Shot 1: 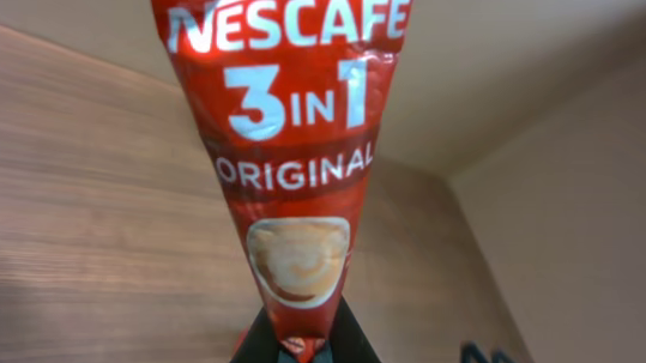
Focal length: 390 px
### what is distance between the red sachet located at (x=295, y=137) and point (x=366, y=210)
Around 78.3 cm.

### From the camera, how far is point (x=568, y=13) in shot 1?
Around 72.8 cm.

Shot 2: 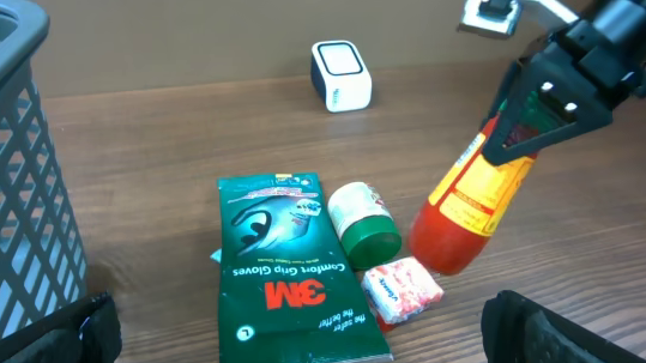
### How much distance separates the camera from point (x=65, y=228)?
Around 32.9 cm.

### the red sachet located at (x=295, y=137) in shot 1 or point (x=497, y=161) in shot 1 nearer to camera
The red sachet located at (x=295, y=137) in shot 1.

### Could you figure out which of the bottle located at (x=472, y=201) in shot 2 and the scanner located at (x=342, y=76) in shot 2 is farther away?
The scanner.

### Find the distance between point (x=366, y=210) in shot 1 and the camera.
Around 82.9 cm.

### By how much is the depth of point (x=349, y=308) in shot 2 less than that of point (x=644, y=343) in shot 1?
42.6 cm.

